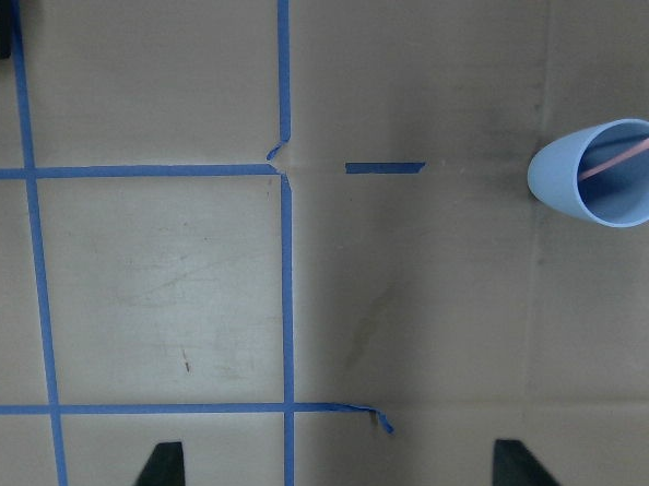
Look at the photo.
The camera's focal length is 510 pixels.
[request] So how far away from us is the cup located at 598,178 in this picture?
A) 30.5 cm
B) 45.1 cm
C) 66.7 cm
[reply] B
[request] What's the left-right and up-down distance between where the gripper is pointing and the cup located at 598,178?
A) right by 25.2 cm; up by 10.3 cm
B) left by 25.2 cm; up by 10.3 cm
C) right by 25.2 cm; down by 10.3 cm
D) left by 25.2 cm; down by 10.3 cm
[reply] A
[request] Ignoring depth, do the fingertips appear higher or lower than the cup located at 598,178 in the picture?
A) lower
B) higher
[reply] A
